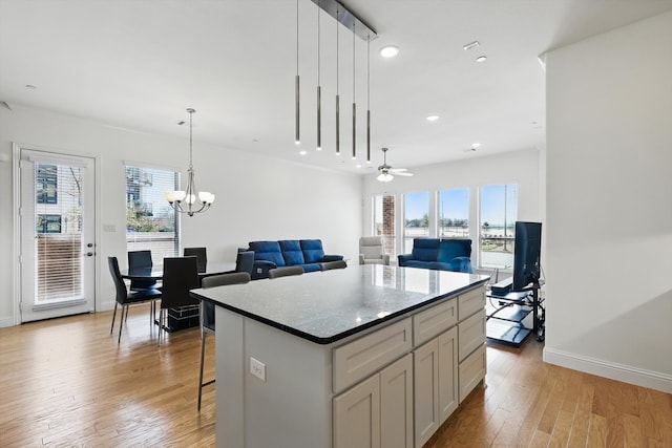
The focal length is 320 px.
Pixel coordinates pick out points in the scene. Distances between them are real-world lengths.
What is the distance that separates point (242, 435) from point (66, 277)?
4510mm

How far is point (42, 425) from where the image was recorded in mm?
2074

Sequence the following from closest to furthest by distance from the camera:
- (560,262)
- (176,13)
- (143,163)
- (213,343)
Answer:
(176,13) < (560,262) < (213,343) < (143,163)

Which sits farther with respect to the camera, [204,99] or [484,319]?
[204,99]

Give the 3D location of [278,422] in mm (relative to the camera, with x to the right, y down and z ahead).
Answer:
(-253, 877, 1399)

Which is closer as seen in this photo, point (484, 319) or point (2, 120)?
point (484, 319)

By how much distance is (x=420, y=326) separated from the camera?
68.8 inches

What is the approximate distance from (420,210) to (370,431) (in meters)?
7.43

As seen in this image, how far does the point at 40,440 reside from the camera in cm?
193

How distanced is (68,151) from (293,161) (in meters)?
4.11

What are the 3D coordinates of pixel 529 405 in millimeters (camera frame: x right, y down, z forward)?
(1384, 1298, 2262)

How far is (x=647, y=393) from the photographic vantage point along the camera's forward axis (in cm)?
238

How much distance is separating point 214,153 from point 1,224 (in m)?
3.16

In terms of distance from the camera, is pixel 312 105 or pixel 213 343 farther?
pixel 312 105

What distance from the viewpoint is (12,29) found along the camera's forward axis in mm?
2523

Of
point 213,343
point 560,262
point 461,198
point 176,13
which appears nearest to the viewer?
point 176,13

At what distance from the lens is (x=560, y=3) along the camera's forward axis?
2.24 meters

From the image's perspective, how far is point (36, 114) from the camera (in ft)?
14.1

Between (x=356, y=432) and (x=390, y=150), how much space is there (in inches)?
227

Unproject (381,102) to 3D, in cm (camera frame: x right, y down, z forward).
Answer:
(58, -155, 402)

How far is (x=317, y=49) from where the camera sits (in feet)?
9.23

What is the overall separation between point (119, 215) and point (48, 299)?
145 centimetres

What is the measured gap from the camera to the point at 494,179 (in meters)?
7.08
